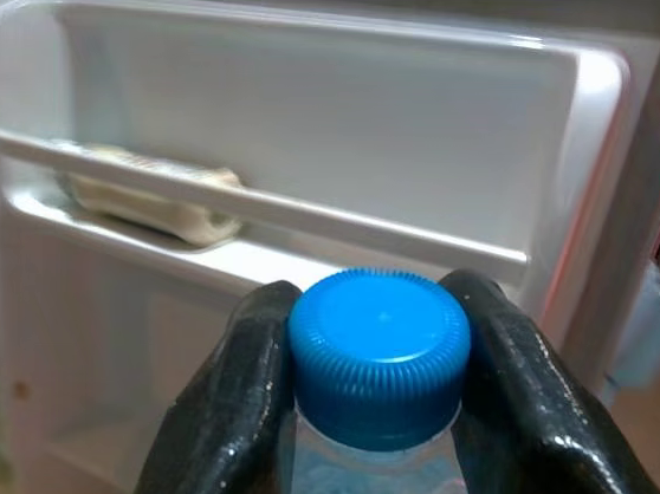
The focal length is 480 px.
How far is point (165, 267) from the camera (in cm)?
29.3
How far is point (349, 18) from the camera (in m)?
0.257
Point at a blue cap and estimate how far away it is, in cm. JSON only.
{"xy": [380, 338], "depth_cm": 7.1}
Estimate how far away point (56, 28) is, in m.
0.330
